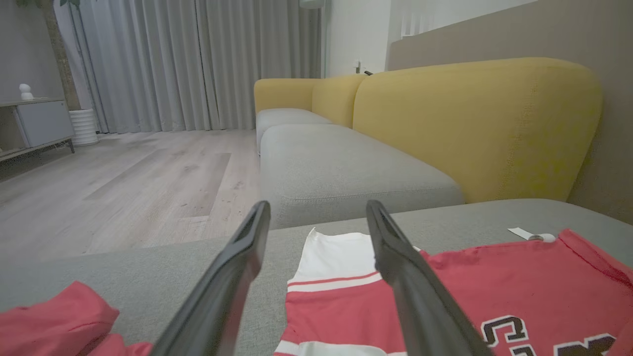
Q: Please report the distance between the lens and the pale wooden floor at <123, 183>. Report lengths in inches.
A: 58.7
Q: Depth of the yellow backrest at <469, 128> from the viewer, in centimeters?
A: 71.0
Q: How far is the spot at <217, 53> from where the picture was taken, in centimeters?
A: 300.8
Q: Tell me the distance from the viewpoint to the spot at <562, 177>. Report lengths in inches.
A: 25.5
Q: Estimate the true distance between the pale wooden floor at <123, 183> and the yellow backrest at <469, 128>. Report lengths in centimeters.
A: 185.4
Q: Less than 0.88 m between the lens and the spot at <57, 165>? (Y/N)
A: N
